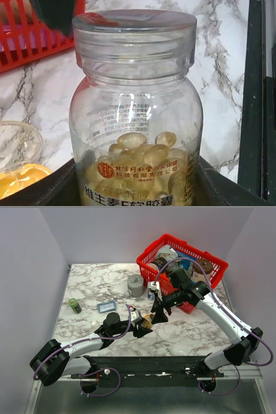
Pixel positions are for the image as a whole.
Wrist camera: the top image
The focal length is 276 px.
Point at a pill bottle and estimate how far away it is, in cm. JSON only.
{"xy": [134, 139], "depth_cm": 8.6}
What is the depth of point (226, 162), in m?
0.34
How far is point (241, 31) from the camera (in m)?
0.51
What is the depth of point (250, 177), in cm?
33.9
